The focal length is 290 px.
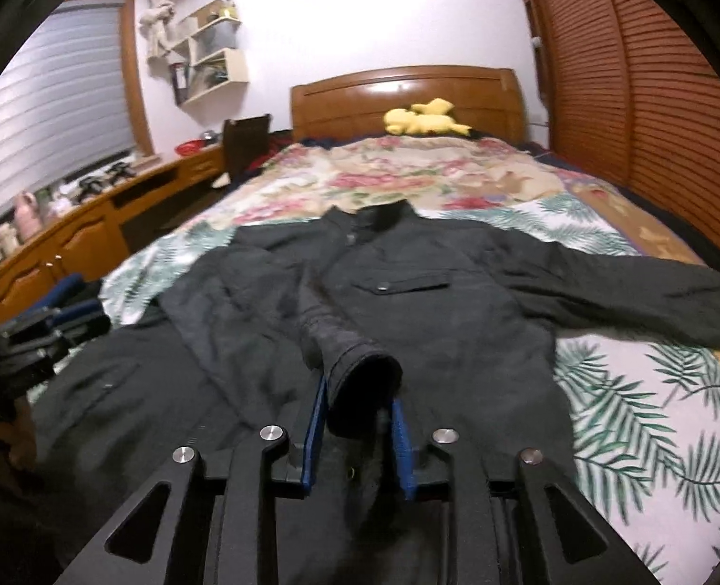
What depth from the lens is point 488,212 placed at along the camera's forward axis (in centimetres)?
51.0

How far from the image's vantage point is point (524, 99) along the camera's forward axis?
4.332ft

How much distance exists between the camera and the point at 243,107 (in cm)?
171.2

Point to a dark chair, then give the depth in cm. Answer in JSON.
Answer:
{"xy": [246, 144], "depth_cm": 126.5}

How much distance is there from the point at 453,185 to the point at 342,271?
19.71 inches

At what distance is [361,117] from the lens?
5.045 ft

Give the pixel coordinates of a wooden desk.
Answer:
(79, 225)

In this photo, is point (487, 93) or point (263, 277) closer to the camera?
point (263, 277)

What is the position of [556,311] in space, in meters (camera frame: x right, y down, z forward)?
(0.181, 0.015, 0.226)

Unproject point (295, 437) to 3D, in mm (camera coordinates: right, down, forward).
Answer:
(-18, 39, 72)

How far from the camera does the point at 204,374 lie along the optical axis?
0.780ft

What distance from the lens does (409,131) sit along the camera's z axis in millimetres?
1354

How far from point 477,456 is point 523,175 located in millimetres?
777

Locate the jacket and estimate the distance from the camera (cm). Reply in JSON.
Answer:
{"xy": [461, 321], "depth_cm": 24.8}

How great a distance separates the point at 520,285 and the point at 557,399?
0.417 feet

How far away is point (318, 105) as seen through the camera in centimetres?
157.7

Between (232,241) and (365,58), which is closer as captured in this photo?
(232,241)

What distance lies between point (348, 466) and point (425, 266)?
253 mm

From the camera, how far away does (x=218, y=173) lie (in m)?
1.61

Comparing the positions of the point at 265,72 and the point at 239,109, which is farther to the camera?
the point at 239,109
